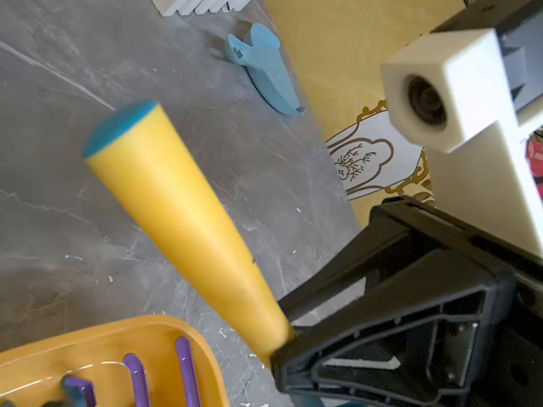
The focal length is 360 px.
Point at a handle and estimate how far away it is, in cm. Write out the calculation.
Location: (181, 207)
Opposite edges: (163, 254), (227, 214)
Size in pixels = √((227 − 163)² + (254 − 214)²) = 75 px
Real size ≈ 2.1 cm
Distance = focal length × real size ÷ size in pixels = 360 × 2.1 ÷ 75 = 10.1 cm
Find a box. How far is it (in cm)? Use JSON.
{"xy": [52, 348], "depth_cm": 17.2}
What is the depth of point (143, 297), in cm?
29.1
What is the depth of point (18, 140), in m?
0.260
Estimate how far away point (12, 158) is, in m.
0.253
